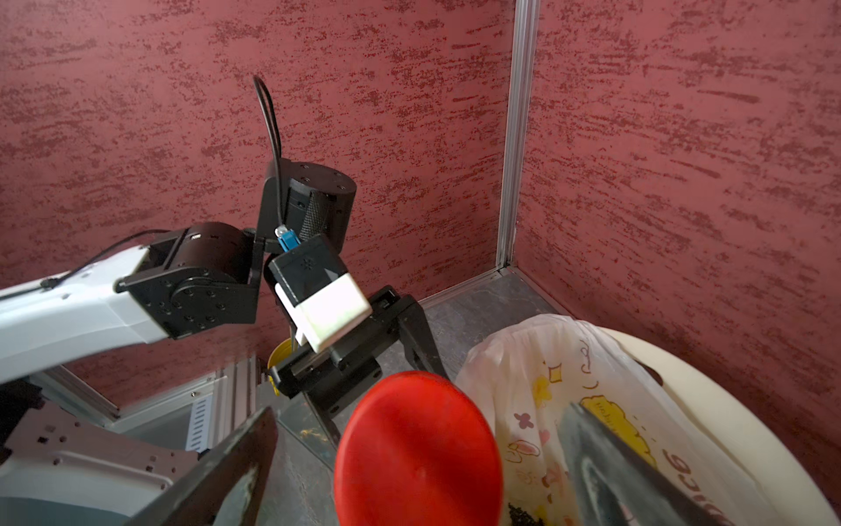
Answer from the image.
Give me the side offset to the white bag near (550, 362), measured from the fingertips.
(a) left: 15cm
(b) right: 15cm
b
distance from camera to the white bag?
(a) 33cm
(b) 20cm
a
Can you confirm the jaws are lined up with the red lid to within 1cm?
(a) Yes
(b) No
b
